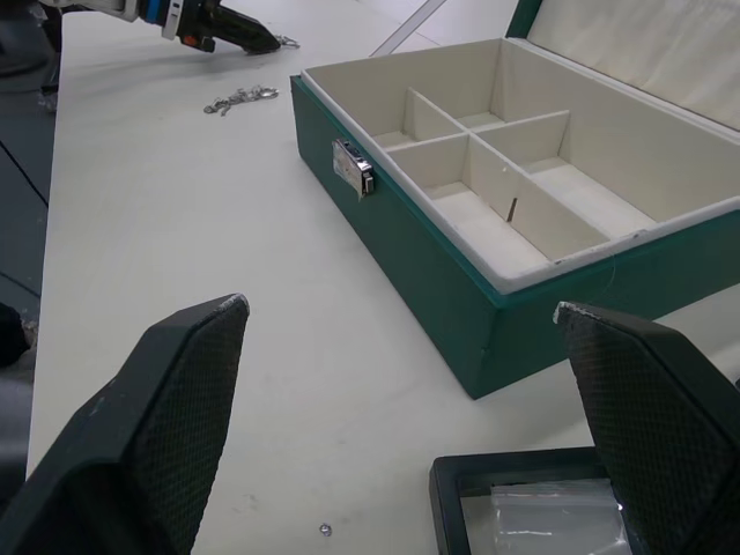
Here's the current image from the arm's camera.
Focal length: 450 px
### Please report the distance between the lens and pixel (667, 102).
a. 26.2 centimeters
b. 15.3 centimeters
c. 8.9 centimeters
a.

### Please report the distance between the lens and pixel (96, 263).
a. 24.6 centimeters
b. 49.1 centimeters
a.

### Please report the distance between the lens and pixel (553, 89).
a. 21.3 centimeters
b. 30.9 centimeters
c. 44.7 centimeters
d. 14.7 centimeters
b.

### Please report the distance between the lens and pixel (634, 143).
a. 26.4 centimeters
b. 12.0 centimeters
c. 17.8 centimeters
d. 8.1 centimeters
a.

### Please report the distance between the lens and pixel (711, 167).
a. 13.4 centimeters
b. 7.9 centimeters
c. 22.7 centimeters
c.

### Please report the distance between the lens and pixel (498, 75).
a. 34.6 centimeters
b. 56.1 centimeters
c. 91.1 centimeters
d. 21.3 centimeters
a.

